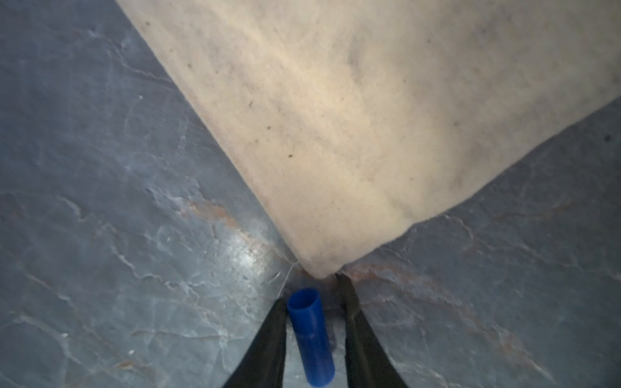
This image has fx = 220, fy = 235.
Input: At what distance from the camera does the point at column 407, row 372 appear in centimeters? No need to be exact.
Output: 10 cm
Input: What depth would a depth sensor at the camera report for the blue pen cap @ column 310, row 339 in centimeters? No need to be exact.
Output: 9 cm
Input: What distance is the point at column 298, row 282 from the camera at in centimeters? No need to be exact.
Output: 10 cm
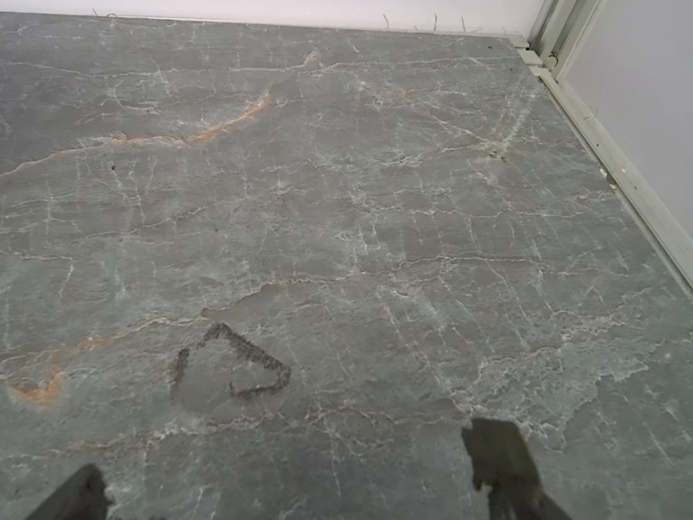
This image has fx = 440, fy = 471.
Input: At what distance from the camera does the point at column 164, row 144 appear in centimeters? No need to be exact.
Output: 26 cm
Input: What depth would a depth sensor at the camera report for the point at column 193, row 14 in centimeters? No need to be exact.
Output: 37 cm
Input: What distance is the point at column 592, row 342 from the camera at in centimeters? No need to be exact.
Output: 22 cm
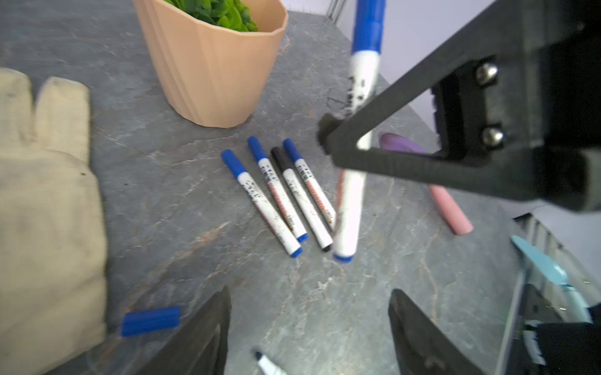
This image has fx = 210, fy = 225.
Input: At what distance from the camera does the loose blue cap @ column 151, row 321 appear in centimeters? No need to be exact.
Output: 15 cm
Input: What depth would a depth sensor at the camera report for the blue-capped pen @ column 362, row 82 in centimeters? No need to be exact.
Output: 10 cm
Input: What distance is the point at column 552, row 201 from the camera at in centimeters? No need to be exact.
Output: 7 cm
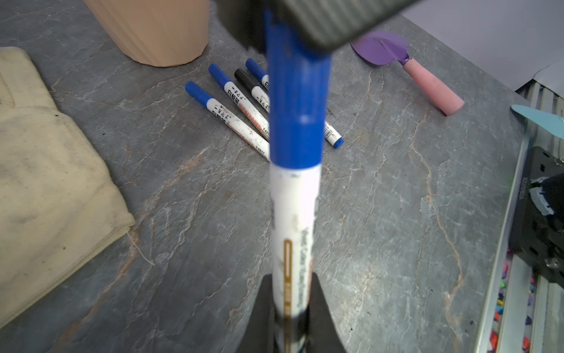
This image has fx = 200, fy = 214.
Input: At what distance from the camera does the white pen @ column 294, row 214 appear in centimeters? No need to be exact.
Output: 5 cm
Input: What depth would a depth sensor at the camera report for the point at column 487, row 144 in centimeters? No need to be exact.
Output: 30 cm
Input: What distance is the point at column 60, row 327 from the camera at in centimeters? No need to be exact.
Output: 13 cm
